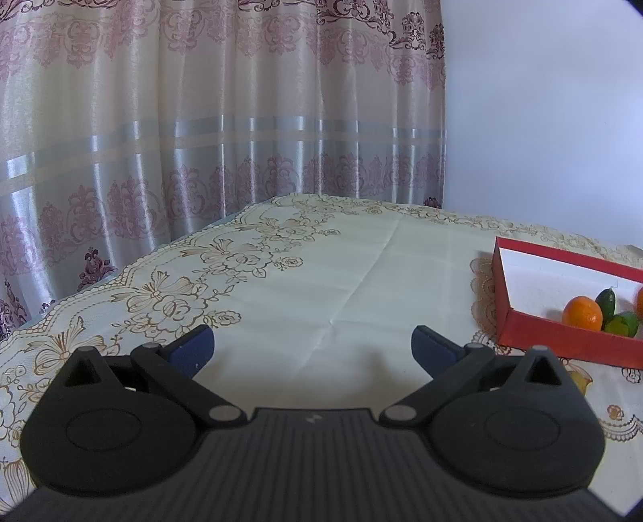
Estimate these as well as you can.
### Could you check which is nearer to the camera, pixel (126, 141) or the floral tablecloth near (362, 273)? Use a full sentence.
Depth-wise, of pixel (126, 141) and the floral tablecloth near (362, 273), the nearer is the floral tablecloth near (362, 273).

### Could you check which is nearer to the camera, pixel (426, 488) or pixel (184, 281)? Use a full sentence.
Depth-wise, of pixel (426, 488) and pixel (184, 281), the nearer is pixel (426, 488).

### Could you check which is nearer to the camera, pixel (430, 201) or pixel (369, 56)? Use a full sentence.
Depth-wise, of pixel (430, 201) and pixel (369, 56), the nearer is pixel (369, 56).

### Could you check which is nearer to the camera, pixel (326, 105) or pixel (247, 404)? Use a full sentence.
Depth-wise, of pixel (326, 105) and pixel (247, 404), the nearer is pixel (247, 404).

